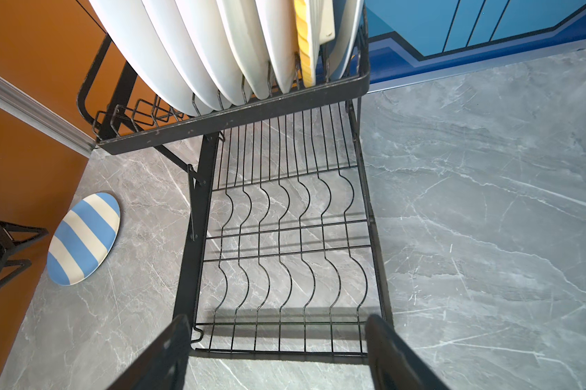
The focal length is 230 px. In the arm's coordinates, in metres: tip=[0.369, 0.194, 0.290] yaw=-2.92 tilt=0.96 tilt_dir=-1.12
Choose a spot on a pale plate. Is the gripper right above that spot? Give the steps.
Pale plate: at (119, 8)
Where the gripper would land: (337, 323)
Gap right in the picture ~ -0.086 m
Gap up in the picture ~ 0.163 m
Picture right, in the arm's axes = (cos(yaw), sin(yaw)) = (cos(-2.92), sin(-2.92)) = (-0.976, -0.220)
Picture up, in the arm's axes = (-sin(yaw), cos(yaw)) = (0.220, -0.976)
Move = gap right * picture right + gap up * picture up = -0.086 * (-0.976, -0.220) + 0.163 * (0.220, -0.976) = (0.120, -0.140) m
Goal = tip + move = (0.369, 0.194) + (0.120, -0.140) = (0.489, 0.054) m
Length of the move = sqrt(0.120**2 + (-0.140)**2) = 0.184 m
Lined up (within 0.02 m)? 0.184 >= 0.02, so no
